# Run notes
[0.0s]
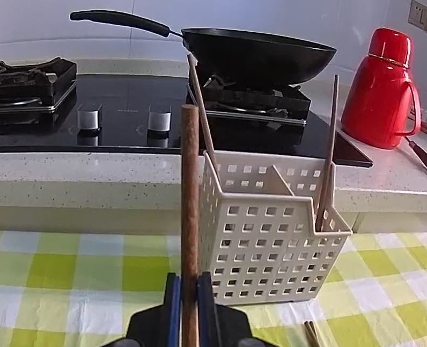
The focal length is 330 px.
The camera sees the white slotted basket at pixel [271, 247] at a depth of 30.3 cm.
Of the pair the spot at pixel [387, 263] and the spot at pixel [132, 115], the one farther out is the spot at pixel [132, 115].
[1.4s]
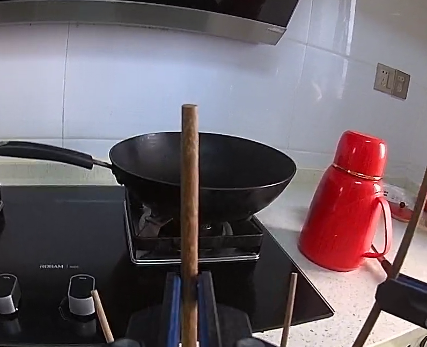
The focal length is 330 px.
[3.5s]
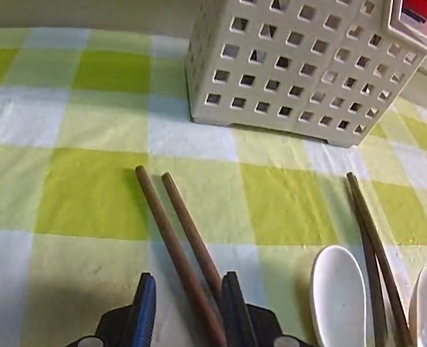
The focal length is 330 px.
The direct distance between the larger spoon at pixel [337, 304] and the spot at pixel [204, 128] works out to 13.8 cm.
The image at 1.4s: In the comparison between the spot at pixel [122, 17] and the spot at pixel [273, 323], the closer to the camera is the spot at pixel [273, 323].
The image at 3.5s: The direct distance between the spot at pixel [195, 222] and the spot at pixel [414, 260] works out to 16.1 cm.
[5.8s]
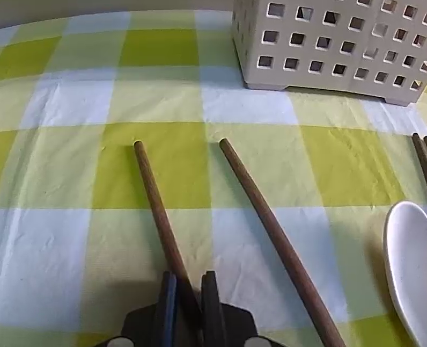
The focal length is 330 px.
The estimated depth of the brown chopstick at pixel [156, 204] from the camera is 15.1 cm.
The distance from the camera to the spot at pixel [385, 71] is 19.7 cm.
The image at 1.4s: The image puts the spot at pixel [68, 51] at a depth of 66.8 cm.
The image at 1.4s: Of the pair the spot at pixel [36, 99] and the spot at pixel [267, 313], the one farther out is the spot at pixel [36, 99].
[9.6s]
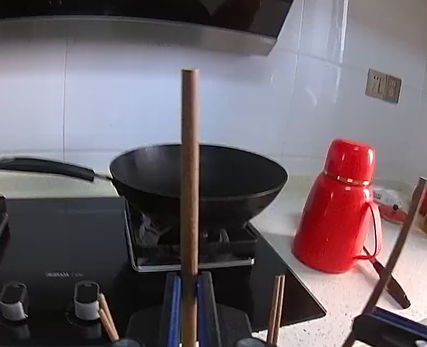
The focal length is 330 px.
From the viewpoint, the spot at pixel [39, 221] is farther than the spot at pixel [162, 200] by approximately 14.8 cm.
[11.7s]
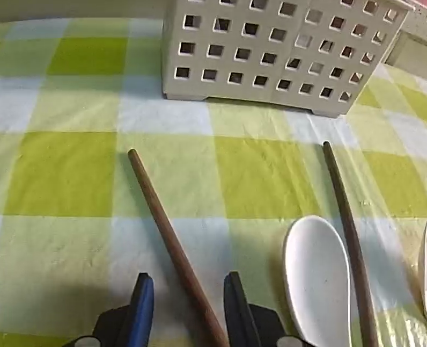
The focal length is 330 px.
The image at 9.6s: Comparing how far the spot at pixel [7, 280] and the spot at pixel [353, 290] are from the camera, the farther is the spot at pixel [353, 290].
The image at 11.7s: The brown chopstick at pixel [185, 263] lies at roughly 14.3 cm from the camera.
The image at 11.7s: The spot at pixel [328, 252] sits 14.7 cm from the camera.
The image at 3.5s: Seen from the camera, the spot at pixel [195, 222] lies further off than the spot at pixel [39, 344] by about 6.2 cm.
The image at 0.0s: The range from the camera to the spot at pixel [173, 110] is 57.8 cm.
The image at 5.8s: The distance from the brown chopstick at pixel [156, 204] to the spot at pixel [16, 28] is 25.2 cm.
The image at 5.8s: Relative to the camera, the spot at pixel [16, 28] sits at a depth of 26.0 cm.
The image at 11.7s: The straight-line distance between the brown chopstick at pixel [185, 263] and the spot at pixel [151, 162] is 6.2 cm.
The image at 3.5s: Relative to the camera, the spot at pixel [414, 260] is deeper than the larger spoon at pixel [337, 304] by 5.2 cm.
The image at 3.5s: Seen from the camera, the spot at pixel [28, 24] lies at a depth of 25.6 cm.
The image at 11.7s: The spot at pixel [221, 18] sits 17.4 cm from the camera.
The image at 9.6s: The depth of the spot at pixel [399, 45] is 98.0 cm.
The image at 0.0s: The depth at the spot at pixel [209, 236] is 30.7 cm.
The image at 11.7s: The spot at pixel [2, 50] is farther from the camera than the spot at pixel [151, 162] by 4.3 cm.
